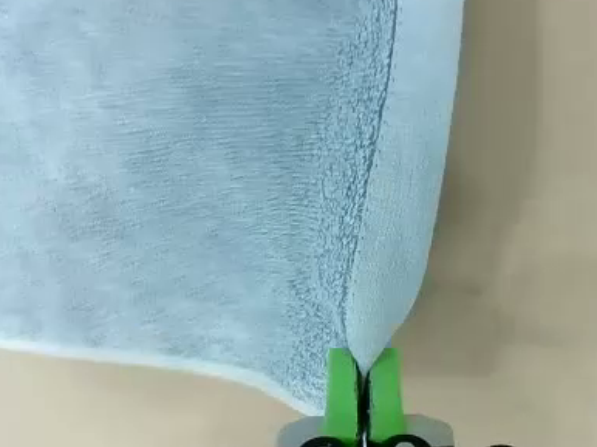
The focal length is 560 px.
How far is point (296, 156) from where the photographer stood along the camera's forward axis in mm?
176

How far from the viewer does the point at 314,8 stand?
0.523ft

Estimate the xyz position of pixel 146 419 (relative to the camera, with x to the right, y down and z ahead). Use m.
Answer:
(-0.070, 0.087, 0.235)

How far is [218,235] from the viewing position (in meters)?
0.194

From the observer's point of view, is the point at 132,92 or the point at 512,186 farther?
the point at 132,92

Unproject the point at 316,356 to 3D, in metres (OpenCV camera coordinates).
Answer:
(0.006, 0.047, 0.196)

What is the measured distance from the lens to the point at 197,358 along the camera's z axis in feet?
0.702

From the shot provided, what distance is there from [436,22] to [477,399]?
129 millimetres

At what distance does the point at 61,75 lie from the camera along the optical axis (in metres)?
0.191

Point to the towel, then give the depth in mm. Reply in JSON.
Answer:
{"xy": [133, 85], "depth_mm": 184}

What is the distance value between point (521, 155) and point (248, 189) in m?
0.088

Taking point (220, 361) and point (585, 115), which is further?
point (220, 361)

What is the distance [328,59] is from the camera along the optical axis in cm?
16.3

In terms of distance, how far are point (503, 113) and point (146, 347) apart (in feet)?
0.528

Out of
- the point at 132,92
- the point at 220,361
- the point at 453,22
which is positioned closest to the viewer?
the point at 453,22

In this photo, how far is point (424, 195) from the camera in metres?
0.150

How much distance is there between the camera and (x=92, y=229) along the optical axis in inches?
8.21

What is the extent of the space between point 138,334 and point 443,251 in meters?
0.125
